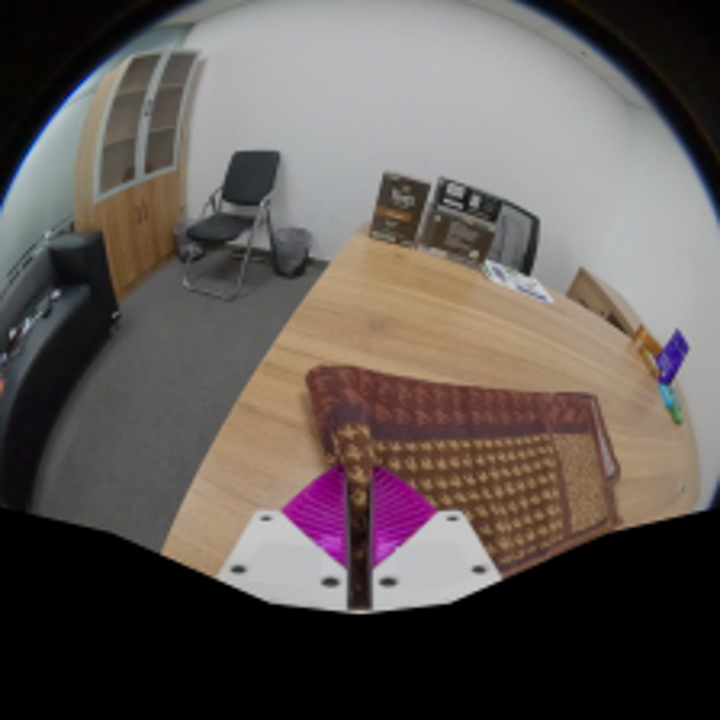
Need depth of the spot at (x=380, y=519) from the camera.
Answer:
0.10m
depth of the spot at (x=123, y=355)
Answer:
1.02m
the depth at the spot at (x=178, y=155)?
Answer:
1.21m
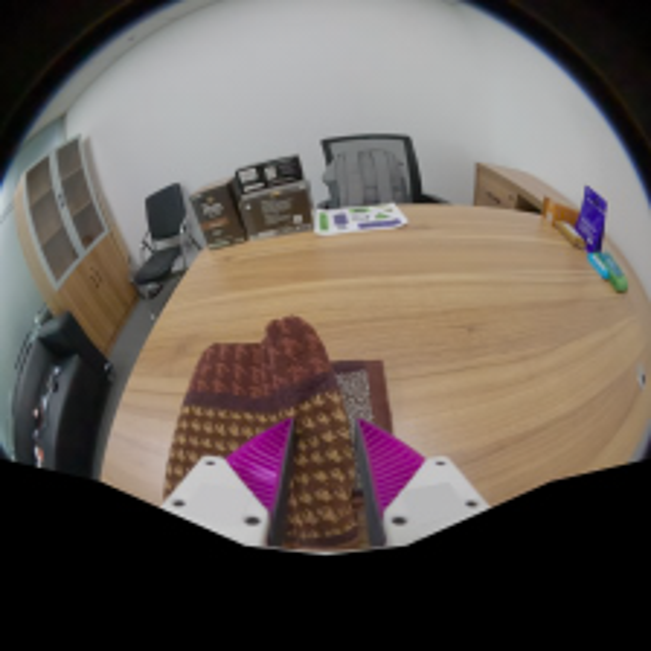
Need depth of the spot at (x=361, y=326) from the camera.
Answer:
0.31m
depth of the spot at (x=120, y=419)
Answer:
0.25m
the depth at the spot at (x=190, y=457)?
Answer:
0.17m
